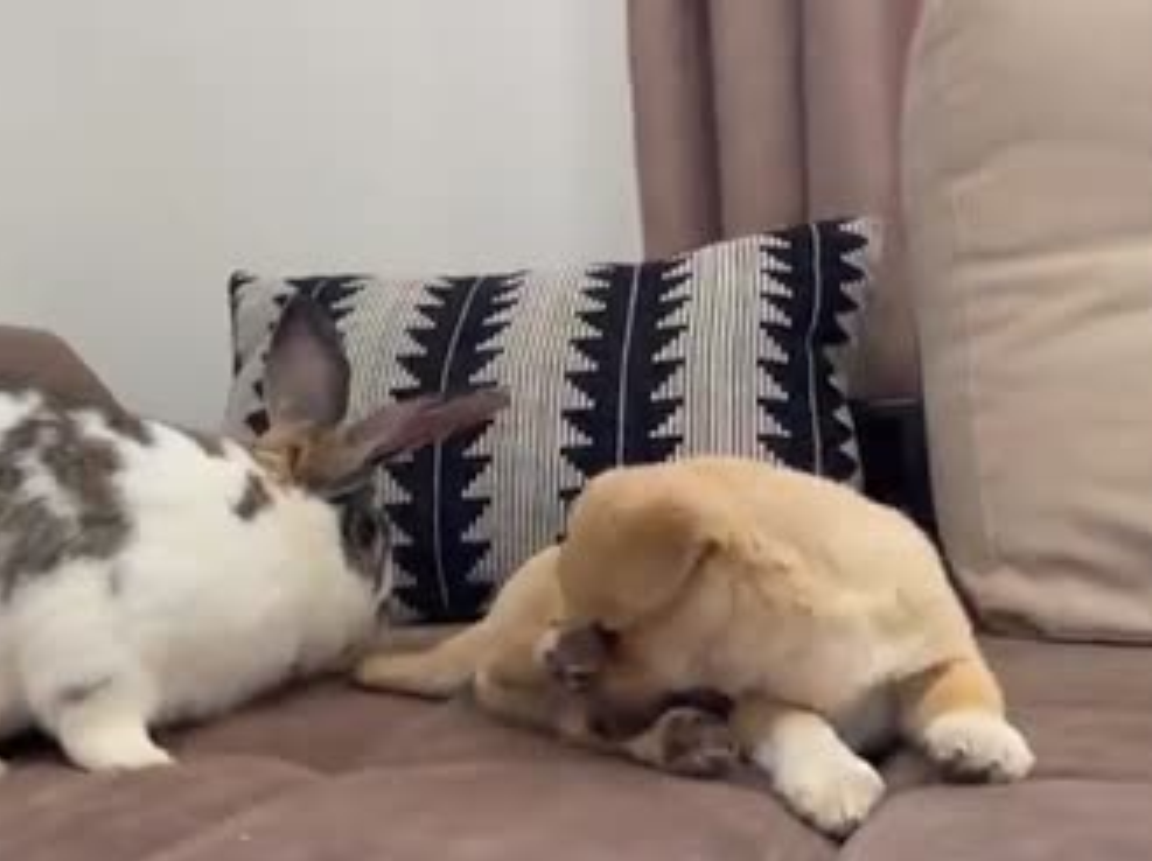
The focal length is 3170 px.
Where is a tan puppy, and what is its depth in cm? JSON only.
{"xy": [737, 628], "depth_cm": 169.4}
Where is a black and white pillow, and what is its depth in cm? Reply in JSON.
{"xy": [579, 386], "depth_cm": 221.5}
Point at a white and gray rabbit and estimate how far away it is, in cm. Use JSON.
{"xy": [54, 572], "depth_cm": 180.8}
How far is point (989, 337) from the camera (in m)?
2.110
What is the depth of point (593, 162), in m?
2.753
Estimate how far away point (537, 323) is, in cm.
226.5
